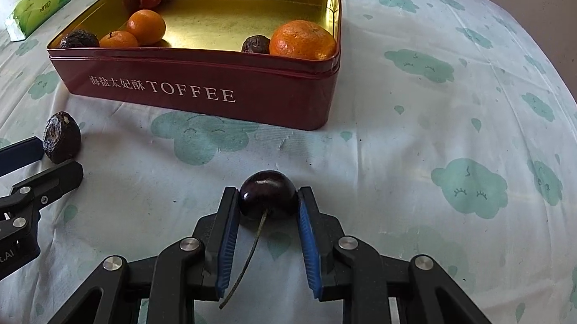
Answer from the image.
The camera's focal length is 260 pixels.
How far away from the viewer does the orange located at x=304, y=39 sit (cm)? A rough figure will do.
Approx. 14 centimetres.
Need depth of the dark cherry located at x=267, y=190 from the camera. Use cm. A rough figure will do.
Approx. 11 centimetres.
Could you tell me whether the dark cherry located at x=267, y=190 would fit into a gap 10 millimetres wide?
No.
